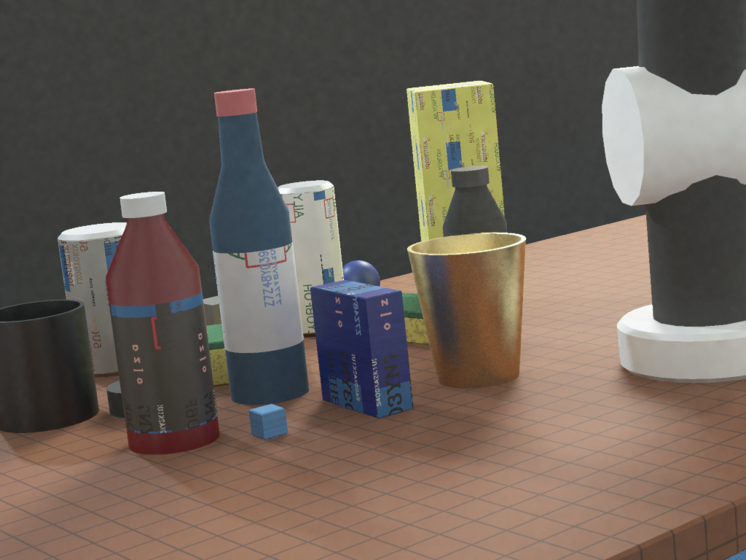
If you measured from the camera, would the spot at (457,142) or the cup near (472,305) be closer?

the cup near (472,305)

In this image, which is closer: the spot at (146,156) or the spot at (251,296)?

the spot at (251,296)

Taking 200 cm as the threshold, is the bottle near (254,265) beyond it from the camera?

nope

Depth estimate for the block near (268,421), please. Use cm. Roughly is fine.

99 cm

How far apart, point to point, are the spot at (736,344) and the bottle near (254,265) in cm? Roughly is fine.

35 cm

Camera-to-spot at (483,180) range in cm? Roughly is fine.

115 cm

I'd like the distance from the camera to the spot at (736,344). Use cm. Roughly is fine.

101 cm

